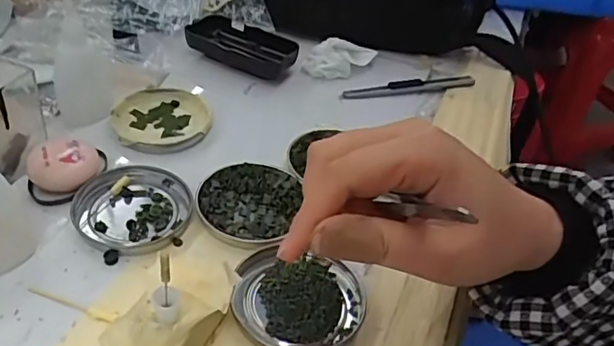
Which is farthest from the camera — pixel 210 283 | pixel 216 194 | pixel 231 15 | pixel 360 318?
pixel 231 15

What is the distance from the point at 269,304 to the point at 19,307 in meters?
0.146

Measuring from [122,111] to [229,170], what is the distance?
0.124 metres

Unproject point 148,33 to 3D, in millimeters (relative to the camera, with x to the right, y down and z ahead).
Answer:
(-157, -138, 533)

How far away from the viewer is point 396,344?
311 mm

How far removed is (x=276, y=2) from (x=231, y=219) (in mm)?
384

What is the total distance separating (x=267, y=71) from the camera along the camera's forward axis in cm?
51.8

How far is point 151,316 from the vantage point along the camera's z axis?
265 mm

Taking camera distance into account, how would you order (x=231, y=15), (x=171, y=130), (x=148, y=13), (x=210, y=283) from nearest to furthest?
1. (x=210, y=283)
2. (x=171, y=130)
3. (x=148, y=13)
4. (x=231, y=15)

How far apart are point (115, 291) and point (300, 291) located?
0.365ft

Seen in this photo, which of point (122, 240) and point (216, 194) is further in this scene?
point (216, 194)

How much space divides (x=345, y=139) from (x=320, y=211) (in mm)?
37

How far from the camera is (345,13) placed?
24.61 inches

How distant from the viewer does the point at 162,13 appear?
545 millimetres

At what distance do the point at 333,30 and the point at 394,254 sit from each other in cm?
49.9

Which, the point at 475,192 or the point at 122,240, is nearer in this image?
the point at 475,192

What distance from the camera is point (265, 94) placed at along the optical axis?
1.663 ft

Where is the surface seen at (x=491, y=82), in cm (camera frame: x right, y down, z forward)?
(17.4, -8.5, 54.5)

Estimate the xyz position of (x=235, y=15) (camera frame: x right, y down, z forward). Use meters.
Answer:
(-0.079, -0.170, 0.592)

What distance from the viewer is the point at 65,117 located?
17.01 inches

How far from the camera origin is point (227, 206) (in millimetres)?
375

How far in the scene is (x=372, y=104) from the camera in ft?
1.692

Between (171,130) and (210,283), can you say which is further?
(171,130)
